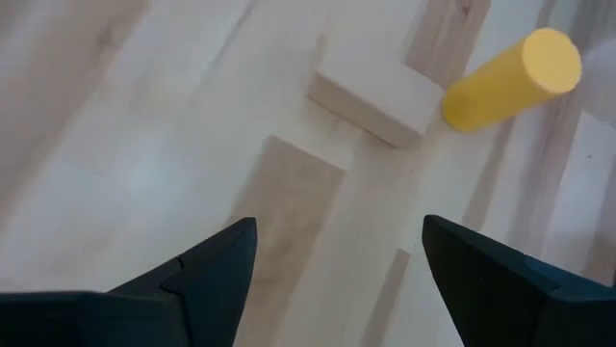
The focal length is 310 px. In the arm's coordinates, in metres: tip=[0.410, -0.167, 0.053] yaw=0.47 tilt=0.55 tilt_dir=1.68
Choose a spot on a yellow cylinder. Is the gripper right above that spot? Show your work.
Yellow cylinder: pixel (533, 72)
Where the gripper would land: (307, 230)
Offset right in the image ≈ 0.084 m
Offset up in the image ≈ 0.065 m
Image right, in the arm's axes = (cos(yaw), sin(yaw)) = (cos(0.47), sin(0.47)) = (0.892, 0.453)
Image up, in the arm's axes = (-sin(yaw), cos(yaw)) = (-0.453, 0.892)
Move = offset right × image right + offset up × image up = 0.084 × (0.892, 0.453) + 0.065 × (-0.453, 0.892) = (0.045, 0.096) m
New position = tip + move = (0.410, -0.167) + (0.045, 0.096) = (0.455, -0.071) m
Distance to move = √(0.045² + 0.096²) = 0.106 m
Lined up (within 0.02 m)? 0.106 ≥ 0.02, so no
